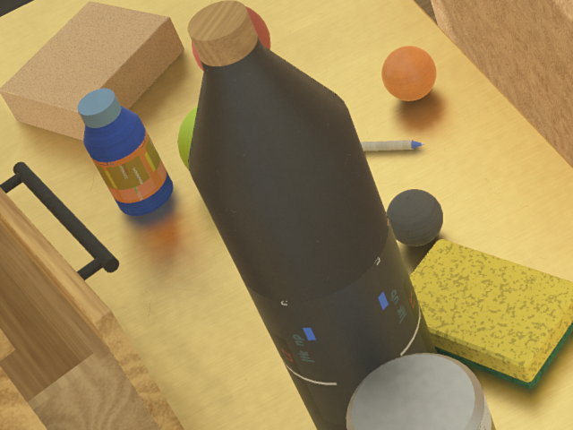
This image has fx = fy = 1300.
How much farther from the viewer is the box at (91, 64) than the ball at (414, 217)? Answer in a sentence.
The range offset of the box at (91, 64) beyond the ball at (414, 217) is 24.5 centimeters.
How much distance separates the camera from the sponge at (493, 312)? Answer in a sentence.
Looking through the camera, the sponge at (493, 312) is about 81.5 centimeters away.
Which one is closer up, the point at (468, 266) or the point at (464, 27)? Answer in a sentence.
Of the point at (468, 266) and the point at (464, 27), the lower depth value goes to the point at (468, 266).
